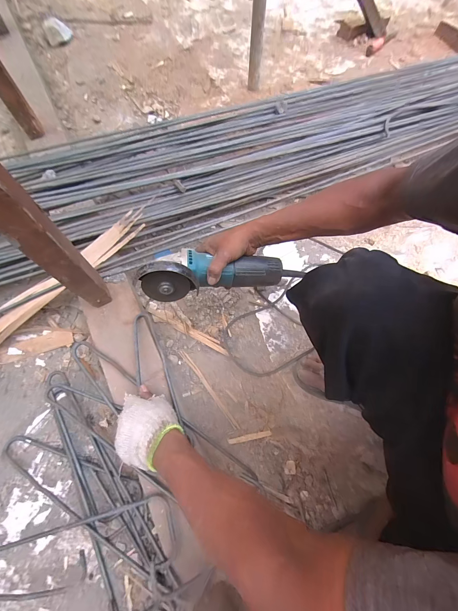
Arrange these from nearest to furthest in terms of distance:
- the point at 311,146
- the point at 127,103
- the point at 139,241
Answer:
the point at 139,241
the point at 311,146
the point at 127,103

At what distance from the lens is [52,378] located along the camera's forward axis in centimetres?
55.4

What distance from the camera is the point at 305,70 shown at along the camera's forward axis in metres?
1.018

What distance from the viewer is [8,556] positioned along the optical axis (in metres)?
0.449

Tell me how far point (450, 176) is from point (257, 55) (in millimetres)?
958

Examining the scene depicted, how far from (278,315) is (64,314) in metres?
0.528

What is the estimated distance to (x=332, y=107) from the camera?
2.728 ft

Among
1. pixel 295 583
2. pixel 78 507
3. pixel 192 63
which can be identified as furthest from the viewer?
pixel 192 63

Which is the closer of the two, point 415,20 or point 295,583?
point 295,583

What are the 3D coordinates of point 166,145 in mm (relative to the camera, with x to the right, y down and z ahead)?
(-181, -466, 755)

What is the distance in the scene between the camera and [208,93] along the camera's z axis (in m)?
0.992

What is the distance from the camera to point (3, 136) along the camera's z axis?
857 millimetres

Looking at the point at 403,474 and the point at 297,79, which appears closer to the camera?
the point at 403,474

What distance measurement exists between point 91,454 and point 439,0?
222.0cm

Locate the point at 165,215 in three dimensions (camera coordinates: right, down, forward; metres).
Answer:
(-0.162, -0.230, 0.659)

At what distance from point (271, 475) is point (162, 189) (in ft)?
2.310

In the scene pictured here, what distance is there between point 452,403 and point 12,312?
0.779 meters

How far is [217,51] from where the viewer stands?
1.074 m

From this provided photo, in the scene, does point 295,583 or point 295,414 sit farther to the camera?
point 295,414

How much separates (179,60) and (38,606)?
163.1 cm

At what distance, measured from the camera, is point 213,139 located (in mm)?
765

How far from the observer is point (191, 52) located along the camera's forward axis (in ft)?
3.554

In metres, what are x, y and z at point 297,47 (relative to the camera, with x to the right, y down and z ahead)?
(0.282, -1.057, 1.066)
